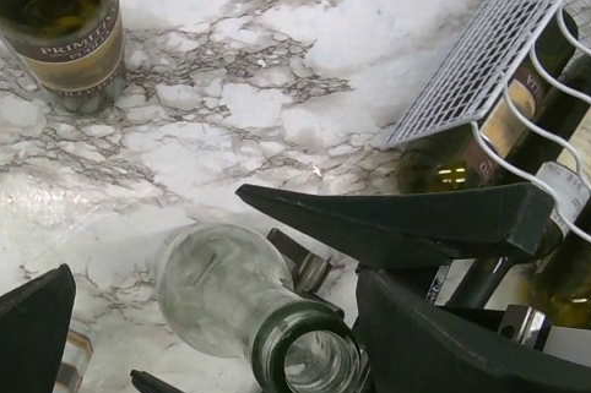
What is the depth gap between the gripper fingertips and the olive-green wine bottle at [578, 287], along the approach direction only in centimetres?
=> 15 centimeters
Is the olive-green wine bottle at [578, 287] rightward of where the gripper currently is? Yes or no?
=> yes
